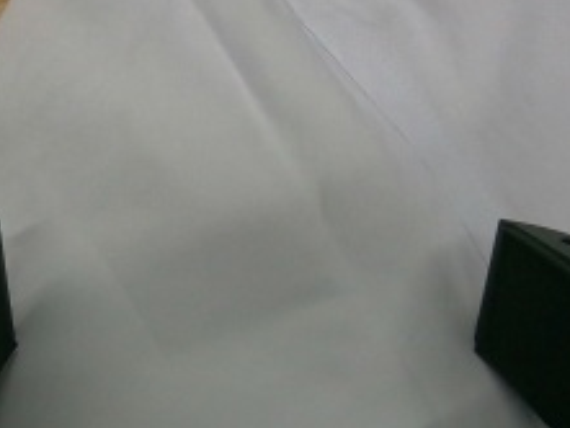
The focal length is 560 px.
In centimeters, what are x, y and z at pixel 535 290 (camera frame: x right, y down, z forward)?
(3.5, 1.1, 8.5)

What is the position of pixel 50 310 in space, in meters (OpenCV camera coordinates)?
(-0.042, 0.017, 0.095)

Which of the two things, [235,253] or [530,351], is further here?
[235,253]

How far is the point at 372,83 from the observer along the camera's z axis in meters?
0.13

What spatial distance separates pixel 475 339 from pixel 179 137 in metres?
0.07

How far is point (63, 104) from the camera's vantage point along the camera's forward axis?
0.12 meters

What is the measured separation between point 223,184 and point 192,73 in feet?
0.10

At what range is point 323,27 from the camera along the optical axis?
135 millimetres

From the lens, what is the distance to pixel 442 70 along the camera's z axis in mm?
133

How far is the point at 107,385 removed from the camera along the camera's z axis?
91 millimetres

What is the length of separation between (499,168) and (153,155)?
0.07 m

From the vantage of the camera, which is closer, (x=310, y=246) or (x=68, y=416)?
(x=68, y=416)

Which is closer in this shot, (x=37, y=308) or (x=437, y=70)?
(x=37, y=308)

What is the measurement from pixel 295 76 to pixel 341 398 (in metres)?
0.07

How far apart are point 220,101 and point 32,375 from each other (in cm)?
6.8

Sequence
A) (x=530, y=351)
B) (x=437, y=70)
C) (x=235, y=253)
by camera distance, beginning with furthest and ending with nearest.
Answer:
1. (x=437, y=70)
2. (x=235, y=253)
3. (x=530, y=351)

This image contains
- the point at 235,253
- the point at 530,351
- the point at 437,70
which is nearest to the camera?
the point at 530,351

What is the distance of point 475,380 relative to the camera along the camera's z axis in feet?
0.33

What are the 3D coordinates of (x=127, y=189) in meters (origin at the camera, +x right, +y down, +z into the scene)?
(-0.032, -0.005, 0.109)

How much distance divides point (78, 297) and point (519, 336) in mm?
72

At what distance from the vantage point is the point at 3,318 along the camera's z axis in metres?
0.08

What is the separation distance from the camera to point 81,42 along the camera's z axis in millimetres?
125

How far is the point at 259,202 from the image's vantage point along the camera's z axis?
4.40 inches
